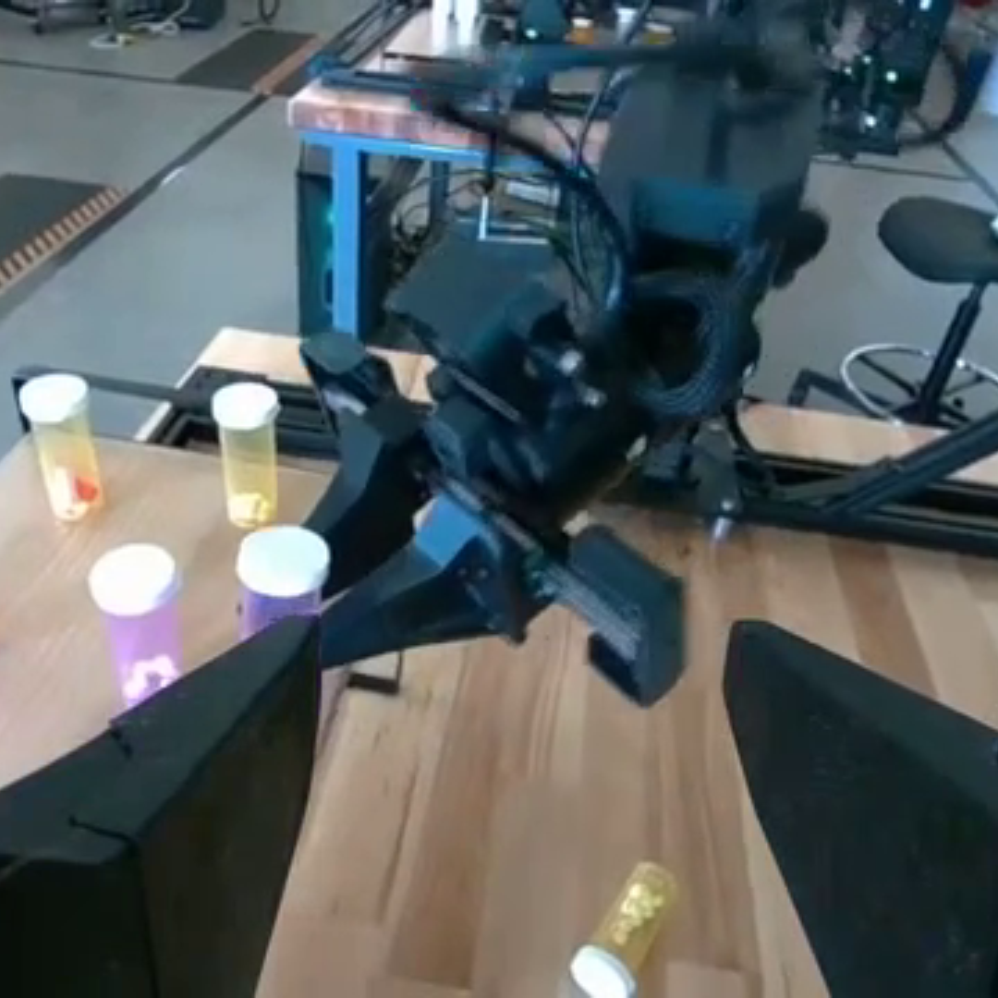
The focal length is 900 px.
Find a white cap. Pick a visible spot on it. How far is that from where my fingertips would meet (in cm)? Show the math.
Where the fingertips would meet: pixel (543, 663), depth ≈ 11.0 cm
White cap: pixel (131, 580), depth ≈ 28.9 cm
Ahead = object depth − fingertip depth = 28.9 − 11.0 = 17.9 cm
Right of the fingertips ≈ -11.6 cm
Down from the fingertips ≈ 0.5 cm
Total distance = √(ahead² + right² + down²) = √(17.9² + (-11.6)² + 0.5²) = 21.3 cm
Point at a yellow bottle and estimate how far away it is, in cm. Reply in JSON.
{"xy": [248, 403], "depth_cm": 37.7}
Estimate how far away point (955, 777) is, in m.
0.067
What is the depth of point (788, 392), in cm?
246.5
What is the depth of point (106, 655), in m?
0.338
